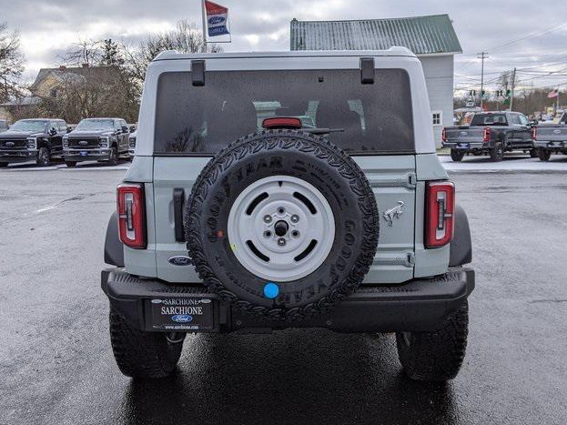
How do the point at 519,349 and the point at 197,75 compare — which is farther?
the point at 519,349

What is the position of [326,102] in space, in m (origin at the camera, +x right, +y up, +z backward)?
(0.25, 0.64, -3.54)

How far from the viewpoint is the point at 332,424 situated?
336 cm

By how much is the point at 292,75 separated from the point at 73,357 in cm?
257

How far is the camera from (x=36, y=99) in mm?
50599

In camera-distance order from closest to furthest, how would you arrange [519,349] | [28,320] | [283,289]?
[283,289], [519,349], [28,320]

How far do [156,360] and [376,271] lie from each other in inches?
59.1

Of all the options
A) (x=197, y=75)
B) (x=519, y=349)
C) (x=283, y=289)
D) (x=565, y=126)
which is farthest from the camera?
(x=565, y=126)

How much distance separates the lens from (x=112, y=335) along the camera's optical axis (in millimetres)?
3706

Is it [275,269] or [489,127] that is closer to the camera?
[275,269]

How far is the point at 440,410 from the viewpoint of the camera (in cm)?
351

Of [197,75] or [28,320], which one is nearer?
[197,75]

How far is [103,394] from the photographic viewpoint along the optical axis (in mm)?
3752

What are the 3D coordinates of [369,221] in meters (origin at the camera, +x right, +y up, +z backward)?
(0.42, -0.04, -2.97)

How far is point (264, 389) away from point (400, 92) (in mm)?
1989

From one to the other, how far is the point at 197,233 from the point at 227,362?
1.59 m

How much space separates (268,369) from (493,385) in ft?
4.79

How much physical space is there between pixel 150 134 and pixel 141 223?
20.2 inches

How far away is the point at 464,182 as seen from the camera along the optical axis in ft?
55.0

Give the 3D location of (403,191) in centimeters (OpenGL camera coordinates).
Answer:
(66, 11, -332)

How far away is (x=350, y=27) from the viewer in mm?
41681

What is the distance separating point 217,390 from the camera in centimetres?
379

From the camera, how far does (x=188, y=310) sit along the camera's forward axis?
3.22m
